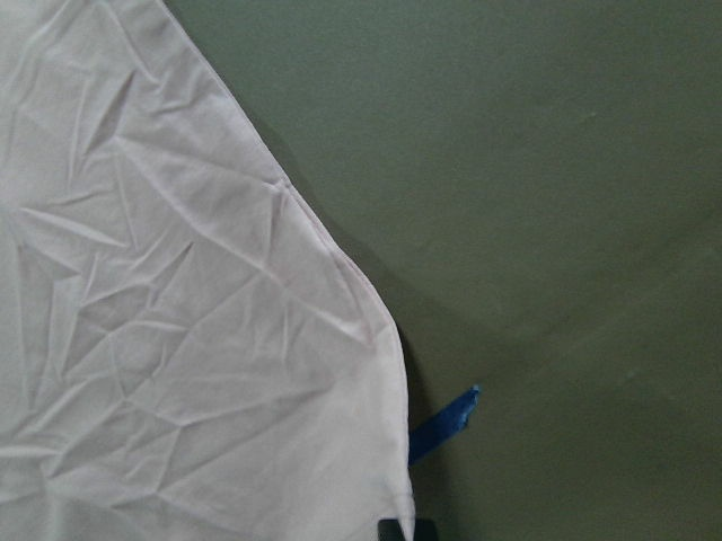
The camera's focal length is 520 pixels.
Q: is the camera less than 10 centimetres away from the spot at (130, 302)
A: No.
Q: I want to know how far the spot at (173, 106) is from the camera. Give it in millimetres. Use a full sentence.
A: From where the picture was taken, the spot at (173, 106) is about 213 millimetres away.
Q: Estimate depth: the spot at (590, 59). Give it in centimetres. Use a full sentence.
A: From the viewpoint of this photo, the spot at (590, 59) is 18.0 centimetres away.
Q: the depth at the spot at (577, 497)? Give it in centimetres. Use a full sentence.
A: Along the camera's viewing axis, the spot at (577, 497) is 18.7 centimetres out.
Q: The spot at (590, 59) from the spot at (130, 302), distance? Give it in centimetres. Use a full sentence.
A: A straight line from the spot at (590, 59) to the spot at (130, 302) would be 20.1 centimetres long.
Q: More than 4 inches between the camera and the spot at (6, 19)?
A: Yes.
